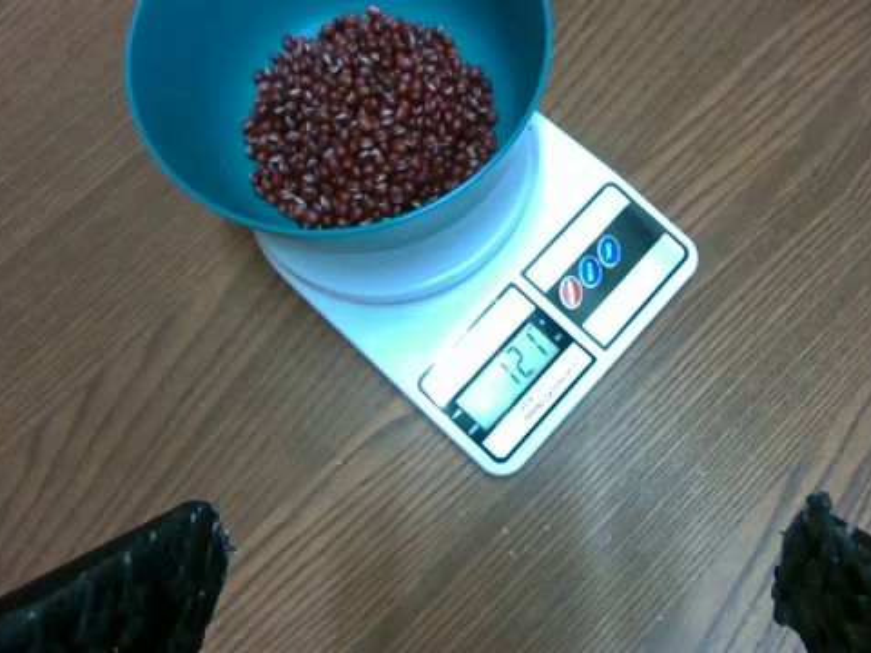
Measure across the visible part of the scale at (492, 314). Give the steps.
Actual span ~ 14.9 cm
Opposite edges: (374, 365), (581, 149)
Apparent span = sqrt((581 - 374)**2 + (365 - 149)**2) = 299 px
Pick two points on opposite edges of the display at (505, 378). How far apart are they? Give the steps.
Actual span ~ 5.1 cm
Opposite edges: (470, 417), (544, 336)
Apparent span = sqrt((544 - 470)**2 + (417 - 336)**2) = 110 px
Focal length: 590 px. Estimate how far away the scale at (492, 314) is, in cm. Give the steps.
Depth = focal length * actual span / apparent span = 590 * 14.9 / 299 = 29.4 cm
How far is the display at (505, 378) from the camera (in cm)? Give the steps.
Depth = focal length * actual span / apparent span = 590 * 5.1 / 110 = 27.4 cm
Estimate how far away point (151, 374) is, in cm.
30.0
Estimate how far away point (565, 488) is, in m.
0.28
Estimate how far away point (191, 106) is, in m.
0.25
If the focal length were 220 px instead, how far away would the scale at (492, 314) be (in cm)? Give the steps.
Depth = focal length * actual span / apparent span = 220 * 14.9 / 299 = 11.0 cm
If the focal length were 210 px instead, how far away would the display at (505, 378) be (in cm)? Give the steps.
Depth = focal length * actual span / apparent span = 210 * 5.1 / 110 = 9.7 cm
